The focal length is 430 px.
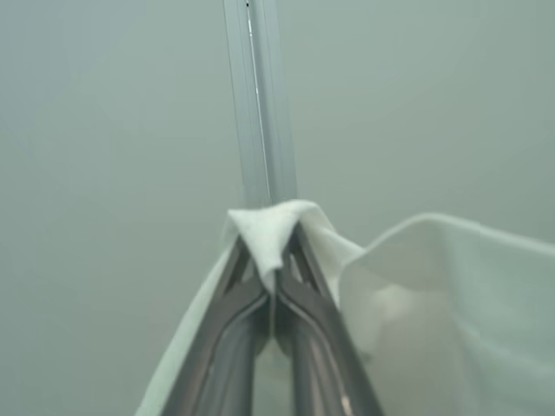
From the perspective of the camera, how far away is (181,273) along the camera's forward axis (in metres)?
0.491

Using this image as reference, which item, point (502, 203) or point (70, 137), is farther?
point (502, 203)

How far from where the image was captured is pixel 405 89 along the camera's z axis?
614 mm

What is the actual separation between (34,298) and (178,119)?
25.9 cm

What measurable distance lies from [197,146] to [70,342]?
0.865 ft

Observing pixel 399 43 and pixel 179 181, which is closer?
pixel 179 181

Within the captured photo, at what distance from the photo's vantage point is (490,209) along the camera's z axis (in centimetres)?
63.6

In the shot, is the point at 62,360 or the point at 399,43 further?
the point at 399,43

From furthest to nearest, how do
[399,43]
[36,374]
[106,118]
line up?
[399,43], [106,118], [36,374]

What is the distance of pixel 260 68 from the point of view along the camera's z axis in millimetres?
556

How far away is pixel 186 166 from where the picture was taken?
20.04 inches

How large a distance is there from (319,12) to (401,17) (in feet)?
0.424

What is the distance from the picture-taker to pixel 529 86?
68.0 cm

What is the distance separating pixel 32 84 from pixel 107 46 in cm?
9.7

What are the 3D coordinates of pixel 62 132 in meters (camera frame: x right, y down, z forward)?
(-0.244, -0.087, 0.471)

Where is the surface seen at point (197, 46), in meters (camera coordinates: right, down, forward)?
(-0.100, -0.204, 0.528)

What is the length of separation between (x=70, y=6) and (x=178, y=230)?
296 mm

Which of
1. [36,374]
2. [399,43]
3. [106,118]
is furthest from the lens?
[399,43]

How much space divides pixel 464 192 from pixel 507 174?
0.085 meters

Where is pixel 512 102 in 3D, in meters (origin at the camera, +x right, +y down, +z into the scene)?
(0.365, -0.165, 0.667)

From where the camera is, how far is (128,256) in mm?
476

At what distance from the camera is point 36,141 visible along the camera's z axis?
0.461 m

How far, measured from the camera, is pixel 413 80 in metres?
0.620
